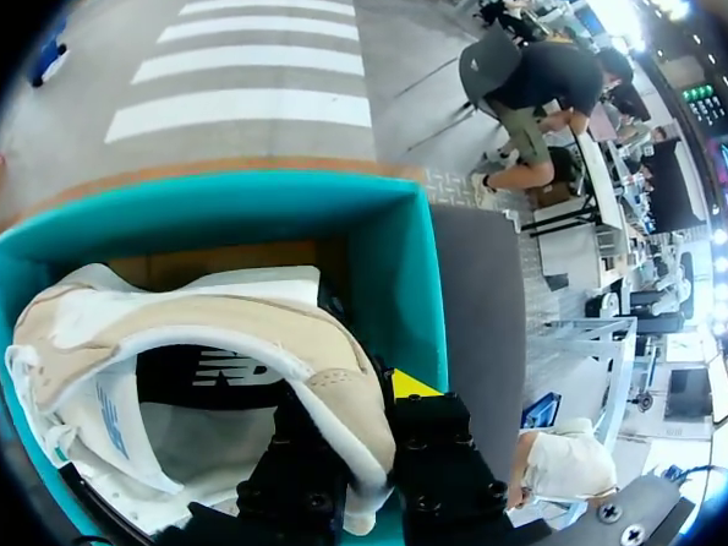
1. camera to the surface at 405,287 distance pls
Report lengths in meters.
0.167 m
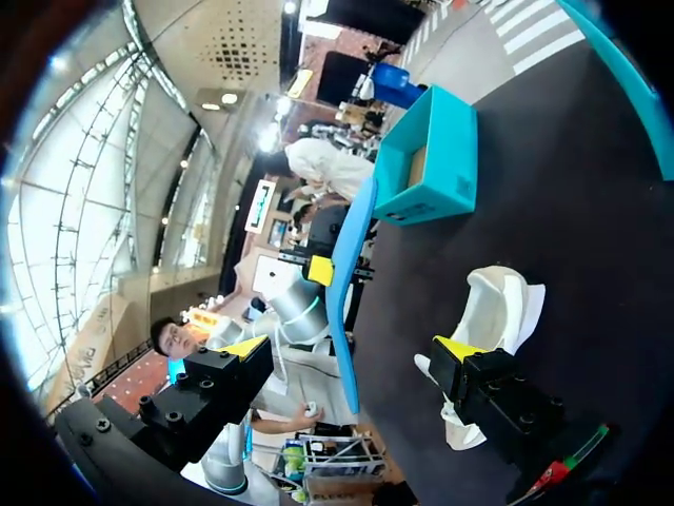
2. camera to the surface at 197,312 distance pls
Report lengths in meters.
4.329 m
